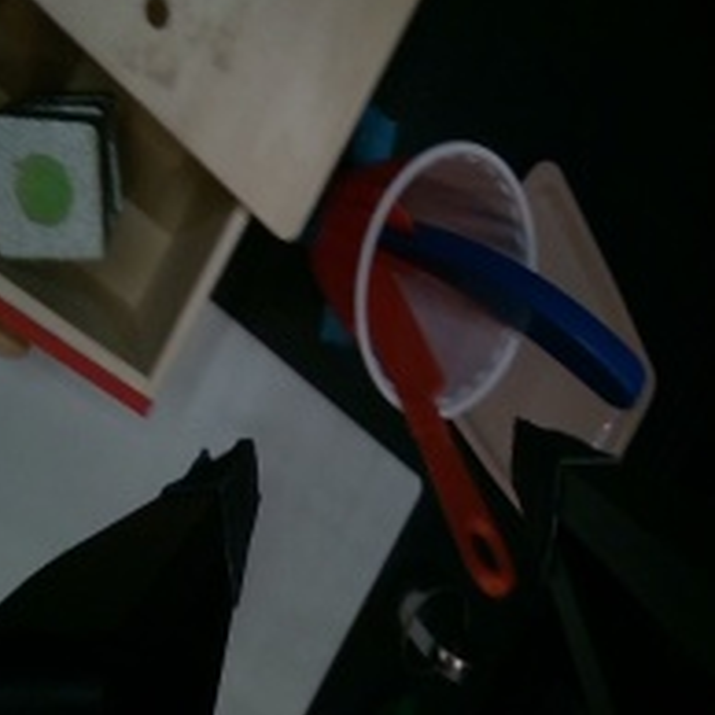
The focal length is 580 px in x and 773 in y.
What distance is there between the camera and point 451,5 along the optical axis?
38.1 centimetres

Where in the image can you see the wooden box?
(215, 35)

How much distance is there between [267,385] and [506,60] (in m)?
0.236

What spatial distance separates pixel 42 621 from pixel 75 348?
200mm

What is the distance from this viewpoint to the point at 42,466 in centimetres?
32.9

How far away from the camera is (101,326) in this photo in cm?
27.5

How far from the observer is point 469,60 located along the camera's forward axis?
0.394 m

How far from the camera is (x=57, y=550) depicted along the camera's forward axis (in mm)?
342

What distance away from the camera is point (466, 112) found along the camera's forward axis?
400 millimetres

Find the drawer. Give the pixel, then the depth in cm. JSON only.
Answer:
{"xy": [123, 270], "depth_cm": 32.6}

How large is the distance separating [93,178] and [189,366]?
133 mm

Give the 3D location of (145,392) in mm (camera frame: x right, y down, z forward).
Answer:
(-96, 12, 260)

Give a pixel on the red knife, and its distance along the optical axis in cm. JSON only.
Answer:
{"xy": [436, 418], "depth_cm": 26.6}

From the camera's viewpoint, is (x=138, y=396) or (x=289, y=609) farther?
(x=289, y=609)

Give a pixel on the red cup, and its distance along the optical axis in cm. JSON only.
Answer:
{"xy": [344, 248], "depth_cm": 29.7}

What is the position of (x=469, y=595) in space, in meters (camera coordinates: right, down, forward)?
(0.097, 0.154, 0.491)

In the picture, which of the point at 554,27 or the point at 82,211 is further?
the point at 554,27

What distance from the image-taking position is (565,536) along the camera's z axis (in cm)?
12.1

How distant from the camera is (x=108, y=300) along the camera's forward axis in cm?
31.1

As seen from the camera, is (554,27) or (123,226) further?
(554,27)

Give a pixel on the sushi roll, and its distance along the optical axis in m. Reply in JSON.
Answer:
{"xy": [38, 175], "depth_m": 0.226}

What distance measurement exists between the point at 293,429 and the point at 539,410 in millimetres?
220
